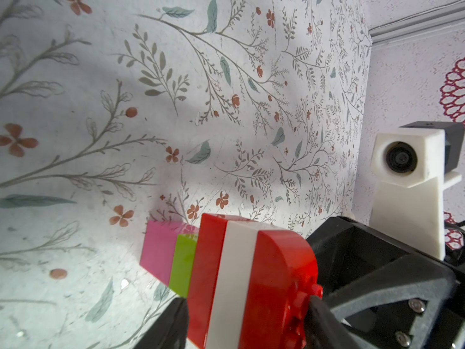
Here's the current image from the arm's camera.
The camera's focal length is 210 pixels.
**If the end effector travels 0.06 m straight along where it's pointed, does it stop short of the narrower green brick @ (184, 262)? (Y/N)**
N

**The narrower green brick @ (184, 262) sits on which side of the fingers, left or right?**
left

